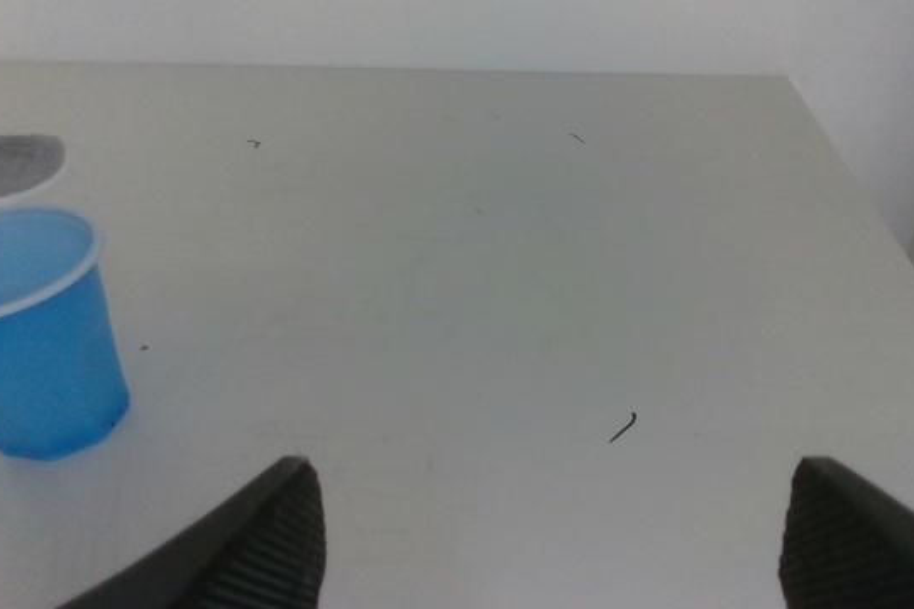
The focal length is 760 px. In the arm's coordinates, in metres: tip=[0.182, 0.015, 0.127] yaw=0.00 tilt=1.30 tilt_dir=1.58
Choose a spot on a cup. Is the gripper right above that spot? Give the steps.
Cup: pixel (53, 398)
Going straight down, the gripper lands: below the image
Error right in the image: about -0.172 m
Error up in the image: about 0.122 m
Image right, in the arm's axes = (cos(yaw), sin(yaw)) = (cos(0.00), sin(0.00)) = (1.000, 0.000)
Image up, in the arm's axes = (-sin(yaw), cos(yaw)) = (0.000, 1.000)
Move = error right * image right + error up * image up = -0.172 * (1.000, 0.000) + 0.122 * (0.000, 1.000) = (-0.172, 0.122) m
Goal = tip + move = (0.182, 0.015) + (-0.172, 0.122) = (0.010, 0.137) m
Length of the move = sqrt((-0.172)^2 + 0.122^2) = 0.211 m
Lined up (within 0.02 m)? 0.211 >= 0.02, so no
